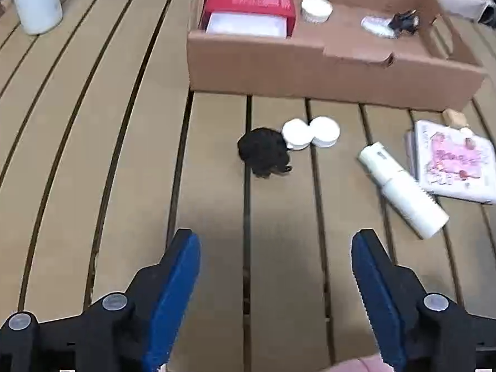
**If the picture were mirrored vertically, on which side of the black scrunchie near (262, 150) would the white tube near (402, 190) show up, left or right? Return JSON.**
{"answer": "right"}

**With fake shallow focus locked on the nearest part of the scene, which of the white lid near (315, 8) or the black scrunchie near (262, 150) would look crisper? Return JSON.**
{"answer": "the black scrunchie"}

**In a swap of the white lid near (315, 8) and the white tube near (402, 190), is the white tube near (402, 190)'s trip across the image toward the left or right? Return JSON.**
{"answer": "left"}

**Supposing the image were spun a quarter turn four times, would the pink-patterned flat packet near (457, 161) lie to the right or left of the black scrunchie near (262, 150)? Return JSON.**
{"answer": "right"}

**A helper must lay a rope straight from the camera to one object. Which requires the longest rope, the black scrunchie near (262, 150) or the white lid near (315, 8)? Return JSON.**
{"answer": "the white lid"}

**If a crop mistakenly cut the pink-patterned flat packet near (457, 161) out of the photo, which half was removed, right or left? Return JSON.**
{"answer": "right"}

